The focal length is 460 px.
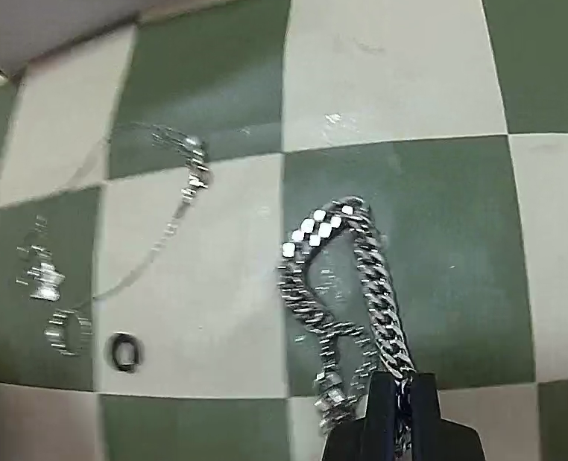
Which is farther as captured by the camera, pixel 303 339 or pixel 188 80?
pixel 188 80

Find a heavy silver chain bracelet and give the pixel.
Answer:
(333, 269)

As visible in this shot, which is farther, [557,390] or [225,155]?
[225,155]

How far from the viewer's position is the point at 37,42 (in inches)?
8.01

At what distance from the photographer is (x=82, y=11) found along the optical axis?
189 mm

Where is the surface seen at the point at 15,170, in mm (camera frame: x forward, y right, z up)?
(197, -134, 31)

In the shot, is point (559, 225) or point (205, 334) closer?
point (559, 225)

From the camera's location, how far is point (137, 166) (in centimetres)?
17.3

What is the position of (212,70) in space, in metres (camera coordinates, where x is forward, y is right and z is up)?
(0.174, -0.031, 0.063)

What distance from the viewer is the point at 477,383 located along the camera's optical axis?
120 mm

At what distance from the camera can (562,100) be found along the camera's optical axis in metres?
0.13

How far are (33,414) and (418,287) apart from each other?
6.41 inches

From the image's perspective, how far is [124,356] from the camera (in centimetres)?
15.5

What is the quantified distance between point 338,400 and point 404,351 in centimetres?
2.5

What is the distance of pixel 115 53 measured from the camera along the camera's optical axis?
195 mm

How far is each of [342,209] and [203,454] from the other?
0.09m

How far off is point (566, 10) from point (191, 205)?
0.16 m

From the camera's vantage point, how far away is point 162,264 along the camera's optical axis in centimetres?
15.8
